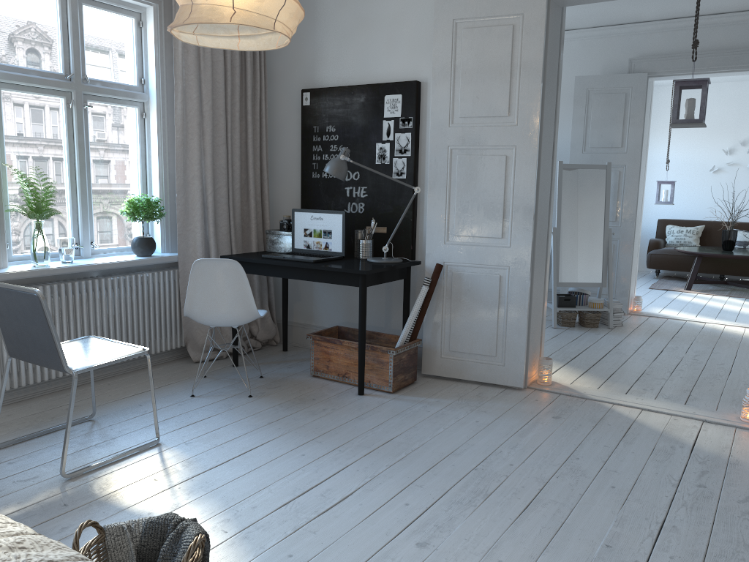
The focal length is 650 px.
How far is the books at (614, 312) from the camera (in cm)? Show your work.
Opposite edges: (602, 315), (623, 311)
Real size ≈ 20.5 cm
Apparent size = √((623 − 602)² + (315 − 311)²) = 21 px
Distance = focal length × real size ÷ apparent size = 650 × 20.5 ÷ 21 = 634.5 cm
